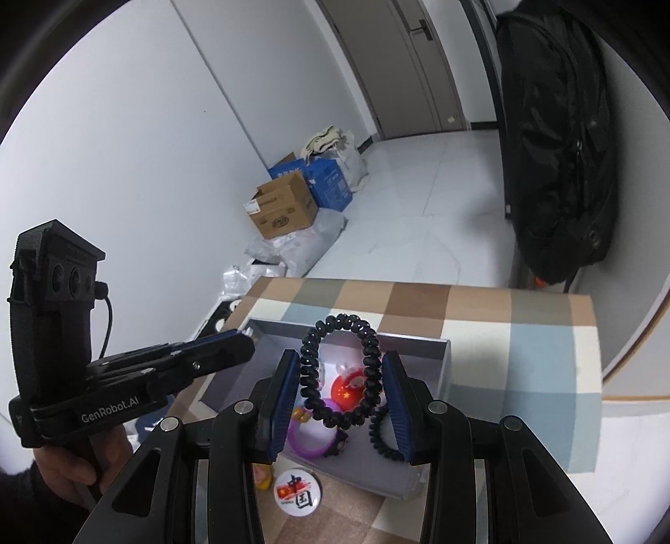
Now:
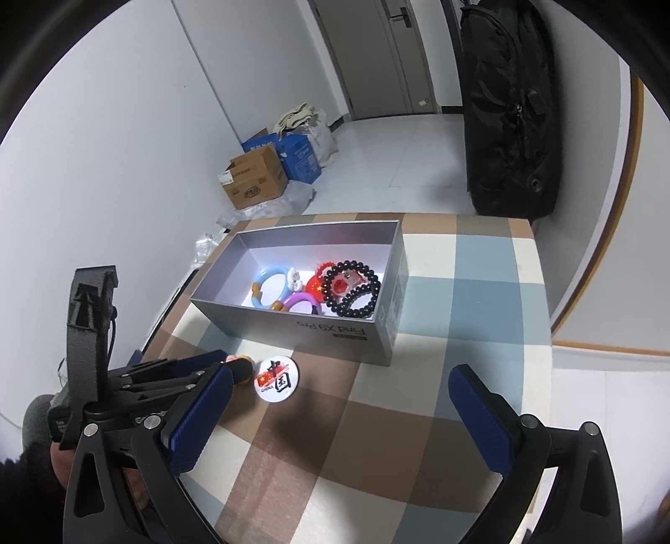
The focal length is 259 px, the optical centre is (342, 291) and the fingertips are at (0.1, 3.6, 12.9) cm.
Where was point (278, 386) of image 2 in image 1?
[298, 502]
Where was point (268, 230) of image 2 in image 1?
[286, 324]
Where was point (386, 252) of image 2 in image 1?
[434, 374]
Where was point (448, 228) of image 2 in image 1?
[501, 313]
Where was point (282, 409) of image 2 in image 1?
[302, 526]
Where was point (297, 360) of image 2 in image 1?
[319, 477]
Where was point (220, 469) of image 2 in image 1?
out of view
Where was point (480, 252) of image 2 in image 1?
[537, 351]
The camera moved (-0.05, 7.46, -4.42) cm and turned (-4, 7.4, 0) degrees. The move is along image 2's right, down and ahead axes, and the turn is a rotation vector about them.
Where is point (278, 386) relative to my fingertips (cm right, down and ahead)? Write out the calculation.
Match in image 1: (298, 502)
Lens distortion: too large to triangulate
Depth by eye ≈ 19.8 cm
Right of the camera ≈ -5.2 cm
Down from the camera ≈ 7.8 cm
From the fingertips = (right, down, depth) - fingertips = (-5.2, 7.8, 19.8) - (0.1, 3.6, 12.9) = (-5.3, 4.2, 6.9) cm
Between the fingers? no
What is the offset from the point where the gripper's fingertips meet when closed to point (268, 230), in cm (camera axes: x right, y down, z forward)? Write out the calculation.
Match in image 1: (286, 324)
Lens distortion: small
Corrected for the turn = (286, 324) rotated by (4, -7.4, 0) degrees = (250, 307)
Disparity in y = 307 - 230 = 77 px
Pixels from centre = 307 - 291 = 16 px
Depth = (focal length × move down - pixels from centre × move ahead) / disparity = (259 × 7.46 - 16 × (-4.42)) / 77 = (1932.14 - (-70.72)) / 77 = 2002.86 / 77 = 26.0 cm
Right of the camera ≈ -7.7 cm
Down from the camera ≈ -6.4 cm
From the fingertips = (right, down, depth) - fingertips = (-7.7, -6.4, 26.0) - (0.1, 3.6, 12.9) = (-7.8, -10.0, 13.1) cm
Between the fingers? no
